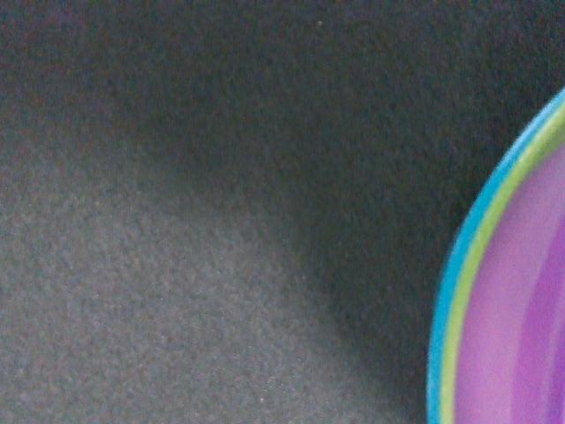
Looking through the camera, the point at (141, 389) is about 13cm away.
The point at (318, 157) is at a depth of 13cm.
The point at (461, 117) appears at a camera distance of 12cm.
